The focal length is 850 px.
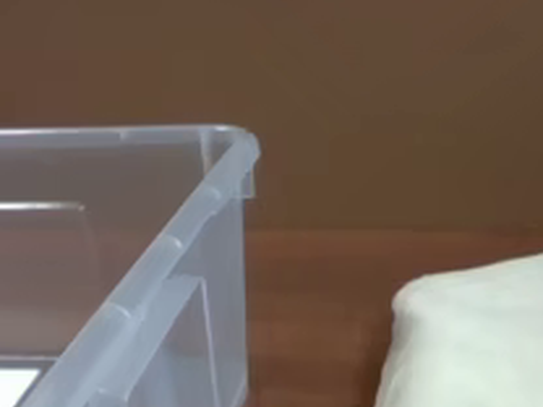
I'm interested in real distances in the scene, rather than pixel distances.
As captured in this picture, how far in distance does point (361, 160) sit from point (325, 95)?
2.11 inches

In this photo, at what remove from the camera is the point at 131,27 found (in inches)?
24.17

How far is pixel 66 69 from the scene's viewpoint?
2.092 ft

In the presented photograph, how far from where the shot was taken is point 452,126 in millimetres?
587

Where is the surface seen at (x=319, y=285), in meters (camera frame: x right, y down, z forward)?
(0.033, 0.054, 0.554)

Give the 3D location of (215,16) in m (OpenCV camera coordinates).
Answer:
(-0.035, -0.125, 0.596)

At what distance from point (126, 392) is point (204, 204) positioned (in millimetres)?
93

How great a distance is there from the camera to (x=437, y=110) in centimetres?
58.6

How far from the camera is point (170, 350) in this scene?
0.336 metres

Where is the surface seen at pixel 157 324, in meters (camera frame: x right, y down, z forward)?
(-0.038, 0.042, 0.298)

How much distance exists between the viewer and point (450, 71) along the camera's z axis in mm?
572

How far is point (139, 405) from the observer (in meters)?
0.305

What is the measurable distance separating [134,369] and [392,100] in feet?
1.174

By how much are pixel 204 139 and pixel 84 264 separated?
10.2 centimetres

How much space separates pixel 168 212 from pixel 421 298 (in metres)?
0.138

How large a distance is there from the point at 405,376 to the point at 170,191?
0.153 m

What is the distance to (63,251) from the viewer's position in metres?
0.472

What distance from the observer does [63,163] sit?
453 mm
